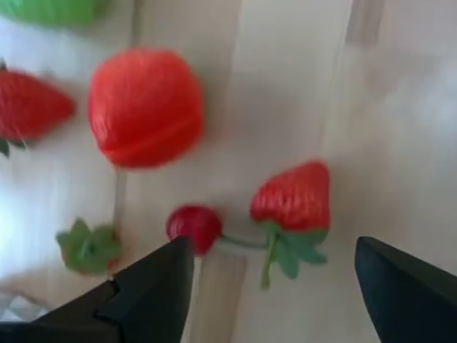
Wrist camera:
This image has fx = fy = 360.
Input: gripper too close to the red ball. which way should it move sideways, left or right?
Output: right
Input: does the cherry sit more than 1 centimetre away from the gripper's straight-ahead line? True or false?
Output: true
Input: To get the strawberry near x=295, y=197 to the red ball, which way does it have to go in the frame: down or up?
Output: up
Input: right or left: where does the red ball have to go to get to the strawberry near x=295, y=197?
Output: right
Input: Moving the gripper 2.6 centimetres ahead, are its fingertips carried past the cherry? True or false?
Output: false
